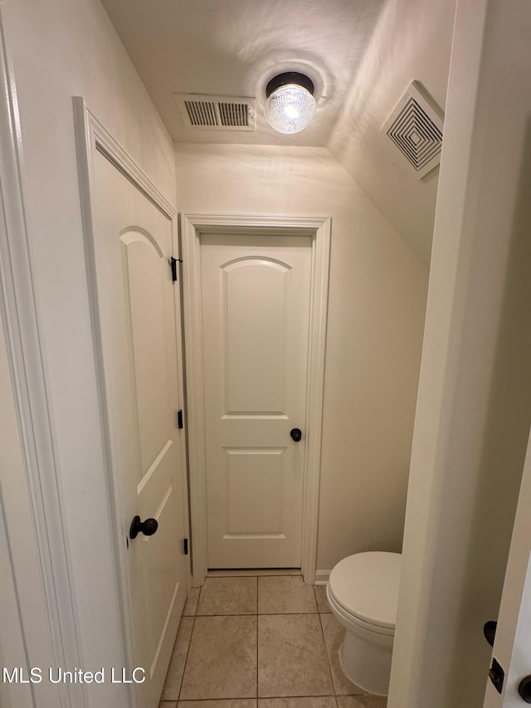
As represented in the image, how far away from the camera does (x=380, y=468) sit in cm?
165

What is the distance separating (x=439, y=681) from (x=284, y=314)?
137 cm

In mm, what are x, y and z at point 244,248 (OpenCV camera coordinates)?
(-111, -554, 1525)

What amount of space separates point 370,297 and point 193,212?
99 cm

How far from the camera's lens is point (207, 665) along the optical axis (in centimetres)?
132

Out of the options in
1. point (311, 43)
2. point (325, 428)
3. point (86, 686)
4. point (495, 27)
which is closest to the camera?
point (495, 27)

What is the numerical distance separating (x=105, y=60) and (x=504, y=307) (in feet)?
3.80

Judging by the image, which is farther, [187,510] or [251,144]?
[187,510]

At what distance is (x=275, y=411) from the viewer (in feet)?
5.47

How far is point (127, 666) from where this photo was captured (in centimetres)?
89

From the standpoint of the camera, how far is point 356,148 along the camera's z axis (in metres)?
1.23

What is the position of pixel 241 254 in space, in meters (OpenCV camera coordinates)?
(-0.13, -0.52, 1.53)

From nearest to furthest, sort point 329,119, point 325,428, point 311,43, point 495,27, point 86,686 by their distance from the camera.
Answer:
1. point 495,27
2. point 86,686
3. point 311,43
4. point 329,119
5. point 325,428

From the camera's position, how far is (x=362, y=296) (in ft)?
4.95

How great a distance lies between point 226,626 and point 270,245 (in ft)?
6.50

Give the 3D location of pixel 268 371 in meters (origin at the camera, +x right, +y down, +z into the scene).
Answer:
(0.02, 0.10, 1.62)

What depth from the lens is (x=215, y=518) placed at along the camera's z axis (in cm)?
174

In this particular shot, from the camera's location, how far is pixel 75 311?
0.66 metres

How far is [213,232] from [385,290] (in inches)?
37.0

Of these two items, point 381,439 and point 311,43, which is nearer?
point 311,43

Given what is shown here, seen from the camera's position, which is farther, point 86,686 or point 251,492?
point 251,492

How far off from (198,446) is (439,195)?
1509 millimetres

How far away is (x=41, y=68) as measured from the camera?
554 mm
